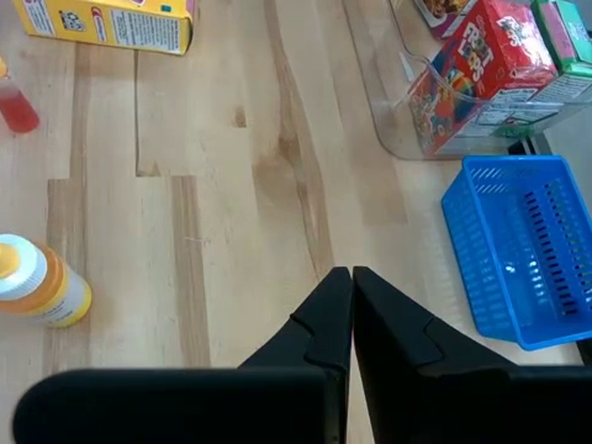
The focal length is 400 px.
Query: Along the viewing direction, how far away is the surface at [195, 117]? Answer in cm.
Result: Approximately 33.8 cm.
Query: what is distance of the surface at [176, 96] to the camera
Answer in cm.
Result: It's roughly 34.1 cm from the lens.
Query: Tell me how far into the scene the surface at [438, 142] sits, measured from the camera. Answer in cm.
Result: Approximately 35.8 cm.
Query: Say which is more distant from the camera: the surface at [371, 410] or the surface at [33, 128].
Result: The surface at [33, 128] is the more distant one.
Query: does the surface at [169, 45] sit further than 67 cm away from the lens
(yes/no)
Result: no
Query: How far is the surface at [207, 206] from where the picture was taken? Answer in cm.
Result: 31.3 cm from the camera.
